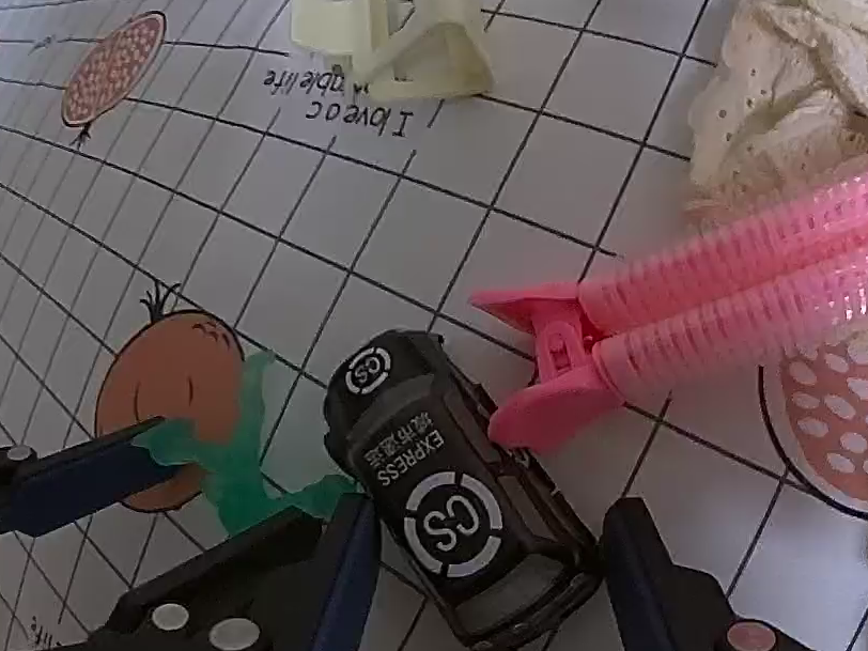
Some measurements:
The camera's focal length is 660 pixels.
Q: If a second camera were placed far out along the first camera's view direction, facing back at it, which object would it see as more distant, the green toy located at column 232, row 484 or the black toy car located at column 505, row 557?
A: the black toy car
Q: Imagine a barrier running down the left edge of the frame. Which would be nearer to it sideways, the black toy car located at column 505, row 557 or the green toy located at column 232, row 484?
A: the green toy
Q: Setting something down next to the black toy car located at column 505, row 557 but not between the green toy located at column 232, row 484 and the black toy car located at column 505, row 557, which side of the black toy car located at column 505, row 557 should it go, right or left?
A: right
